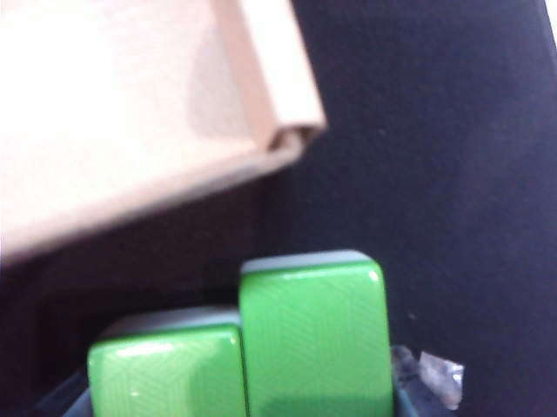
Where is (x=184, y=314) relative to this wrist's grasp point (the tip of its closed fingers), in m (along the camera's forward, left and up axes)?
(0.000, 0.015, 0.013)

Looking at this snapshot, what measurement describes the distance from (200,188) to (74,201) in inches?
1.22

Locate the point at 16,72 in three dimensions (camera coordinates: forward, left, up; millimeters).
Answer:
(98, 67, 34)

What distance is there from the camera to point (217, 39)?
10.1cm

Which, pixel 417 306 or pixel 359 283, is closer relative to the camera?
pixel 359 283

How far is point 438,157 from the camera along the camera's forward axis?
4.30 inches

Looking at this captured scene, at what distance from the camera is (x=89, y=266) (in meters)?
0.10

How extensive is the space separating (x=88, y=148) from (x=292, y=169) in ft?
0.17

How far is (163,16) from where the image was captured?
100 mm

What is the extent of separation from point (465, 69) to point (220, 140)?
0.07 meters

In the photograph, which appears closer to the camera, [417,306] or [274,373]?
[274,373]

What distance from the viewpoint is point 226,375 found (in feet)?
0.28

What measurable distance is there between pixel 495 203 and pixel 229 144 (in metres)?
0.07

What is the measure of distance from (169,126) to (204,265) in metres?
0.04

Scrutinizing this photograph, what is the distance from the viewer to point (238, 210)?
0.11m

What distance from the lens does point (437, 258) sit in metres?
0.11

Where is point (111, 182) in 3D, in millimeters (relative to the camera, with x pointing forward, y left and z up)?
(100, 44, 7)

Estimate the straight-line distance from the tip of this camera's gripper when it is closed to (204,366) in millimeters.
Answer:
14

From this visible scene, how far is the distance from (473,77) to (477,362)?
80 millimetres

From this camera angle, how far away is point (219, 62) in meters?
0.10

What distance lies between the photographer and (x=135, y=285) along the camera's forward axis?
105 mm

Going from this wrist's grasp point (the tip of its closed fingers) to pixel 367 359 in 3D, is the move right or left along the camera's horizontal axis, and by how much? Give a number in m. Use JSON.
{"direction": "right", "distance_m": 0.027}

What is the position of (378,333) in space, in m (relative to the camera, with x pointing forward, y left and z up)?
(0.086, -0.020, -0.027)

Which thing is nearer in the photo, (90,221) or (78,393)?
(78,393)
